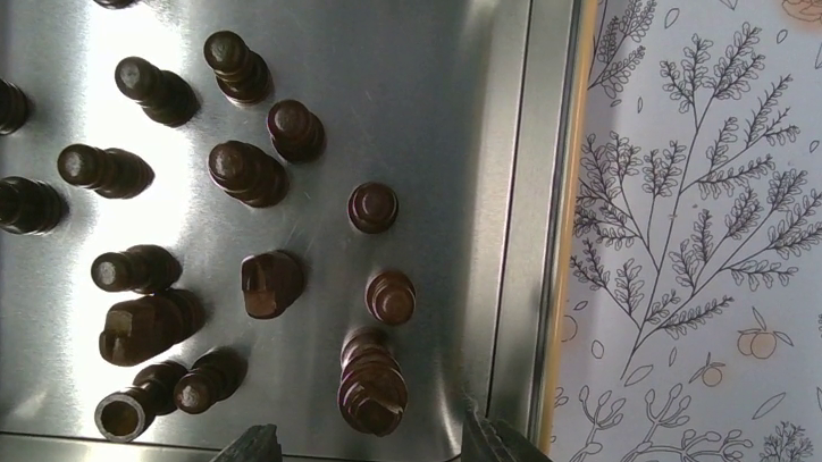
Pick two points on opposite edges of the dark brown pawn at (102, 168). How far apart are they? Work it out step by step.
Physical size ≈ 2.8 cm
Edge pixels: (61, 153), (147, 186)
Size in the image = √((147 - 61)² + (186 - 153)²) = 92 px
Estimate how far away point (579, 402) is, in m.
0.166
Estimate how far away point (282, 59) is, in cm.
15.2
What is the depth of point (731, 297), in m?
0.164
